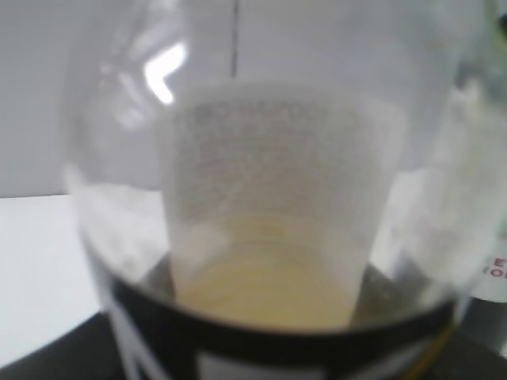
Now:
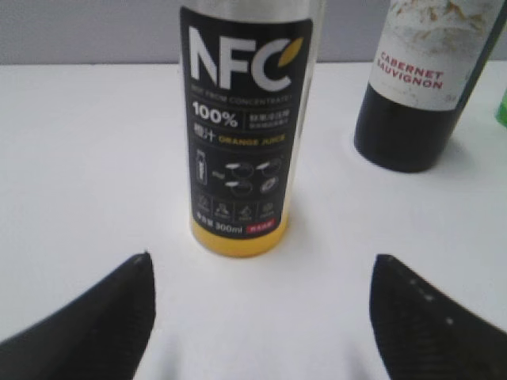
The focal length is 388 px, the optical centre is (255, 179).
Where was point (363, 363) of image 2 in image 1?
out of view
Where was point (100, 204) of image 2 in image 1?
out of view
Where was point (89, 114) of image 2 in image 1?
[72, 266]
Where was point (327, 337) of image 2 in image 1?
out of view
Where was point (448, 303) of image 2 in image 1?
on the gripper
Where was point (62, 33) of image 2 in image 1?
[52, 157]
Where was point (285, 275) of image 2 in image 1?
out of view
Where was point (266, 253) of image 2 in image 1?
out of view
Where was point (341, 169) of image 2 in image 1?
hidden
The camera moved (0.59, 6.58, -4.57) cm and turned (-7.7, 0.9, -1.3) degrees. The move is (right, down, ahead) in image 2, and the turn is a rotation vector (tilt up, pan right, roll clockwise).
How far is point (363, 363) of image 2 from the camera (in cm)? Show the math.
Match in image 1: out of view, so can't triangulate
Depth by eye ≈ 15.8 cm
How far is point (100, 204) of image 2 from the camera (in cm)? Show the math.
Match in image 1: out of view, so can't triangulate
Depth by eye ≈ 21.5 cm
